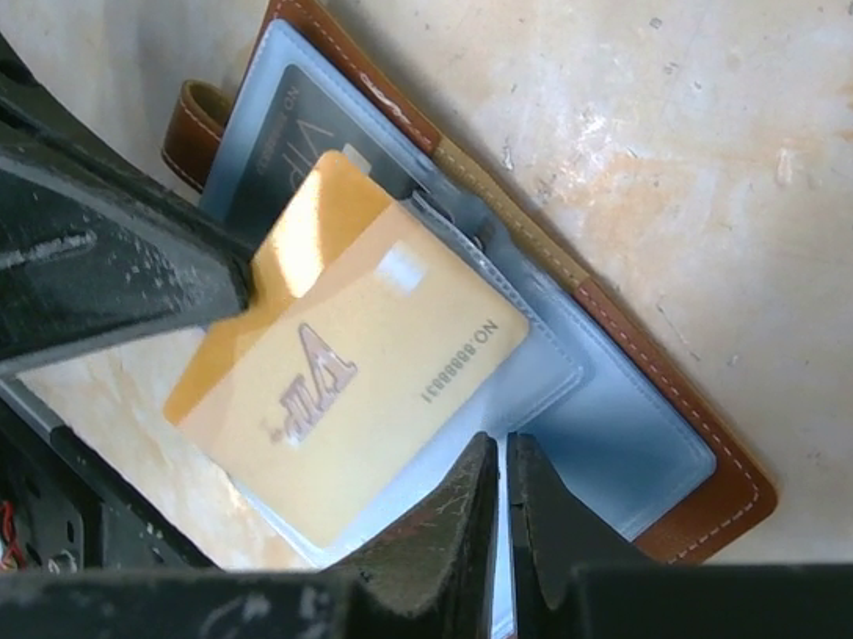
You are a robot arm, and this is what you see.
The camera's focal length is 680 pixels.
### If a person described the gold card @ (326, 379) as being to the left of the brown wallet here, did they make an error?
no

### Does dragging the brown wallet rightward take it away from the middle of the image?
yes

